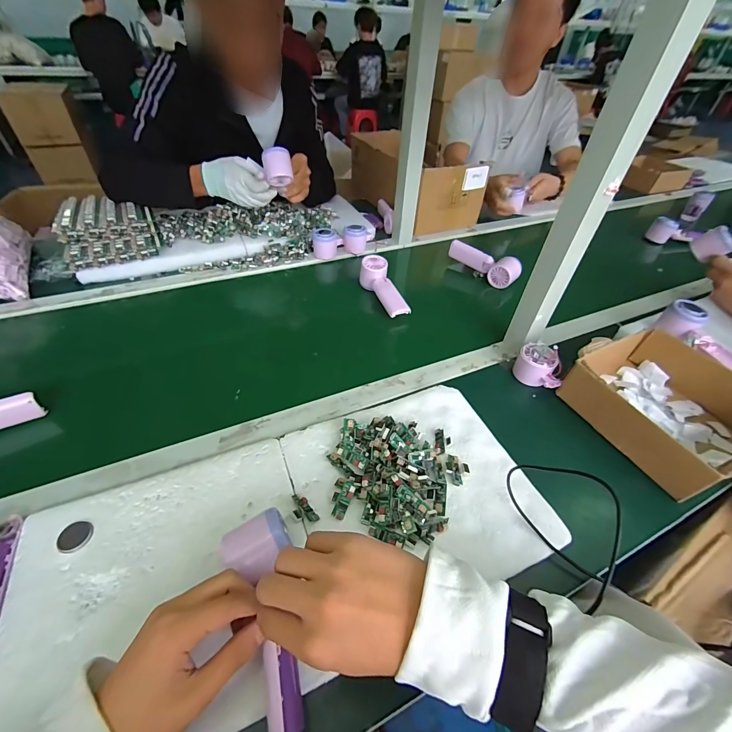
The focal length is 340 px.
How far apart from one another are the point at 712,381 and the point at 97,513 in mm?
852

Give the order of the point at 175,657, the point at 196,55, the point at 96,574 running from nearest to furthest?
the point at 175,657, the point at 96,574, the point at 196,55

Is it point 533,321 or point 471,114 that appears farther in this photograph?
point 471,114

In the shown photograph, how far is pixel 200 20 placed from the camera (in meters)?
0.643

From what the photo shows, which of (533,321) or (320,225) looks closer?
(533,321)

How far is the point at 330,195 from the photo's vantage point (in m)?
1.009

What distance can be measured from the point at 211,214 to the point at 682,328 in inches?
38.00

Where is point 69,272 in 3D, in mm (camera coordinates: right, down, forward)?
(-578, -182, 666)

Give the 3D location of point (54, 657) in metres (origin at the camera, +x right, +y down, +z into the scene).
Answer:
(-0.260, 0.243, 0.285)

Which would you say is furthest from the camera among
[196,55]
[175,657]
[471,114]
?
[471,114]

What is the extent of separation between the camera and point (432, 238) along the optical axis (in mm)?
903

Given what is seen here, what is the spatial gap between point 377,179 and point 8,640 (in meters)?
1.095

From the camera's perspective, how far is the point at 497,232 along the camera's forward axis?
0.975m

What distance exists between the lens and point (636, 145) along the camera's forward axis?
38.7 cm

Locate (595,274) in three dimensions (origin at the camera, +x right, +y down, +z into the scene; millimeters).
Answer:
(745, -297, 1110)

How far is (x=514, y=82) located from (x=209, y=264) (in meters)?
1.098

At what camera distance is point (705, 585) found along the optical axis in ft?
1.206

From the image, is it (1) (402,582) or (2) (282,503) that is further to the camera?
(2) (282,503)

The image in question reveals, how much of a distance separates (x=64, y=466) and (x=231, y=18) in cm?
85.2

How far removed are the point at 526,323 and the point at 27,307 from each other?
90.2 centimetres

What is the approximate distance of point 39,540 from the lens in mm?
346

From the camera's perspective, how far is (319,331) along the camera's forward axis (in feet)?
3.066

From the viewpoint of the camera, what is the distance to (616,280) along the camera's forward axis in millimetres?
1053
